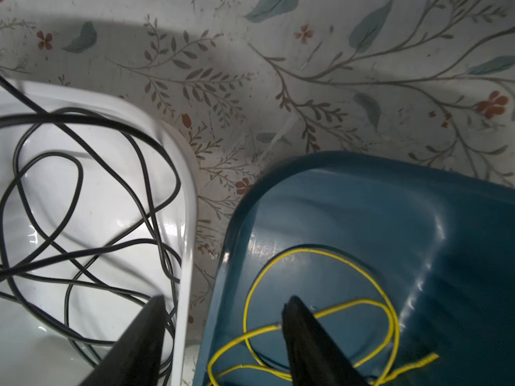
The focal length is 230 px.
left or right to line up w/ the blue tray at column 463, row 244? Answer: To grasp the blue tray at column 463, row 244, the jaws have to slide right.
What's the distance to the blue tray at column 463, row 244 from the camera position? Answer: The blue tray at column 463, row 244 sits 15.5cm from the camera.
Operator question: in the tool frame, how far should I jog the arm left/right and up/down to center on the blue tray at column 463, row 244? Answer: In the gripper frame, pointing the fingers straight at the blue tray at column 463, row 244 calls for a shift of 16.0cm right and 2.0cm down.
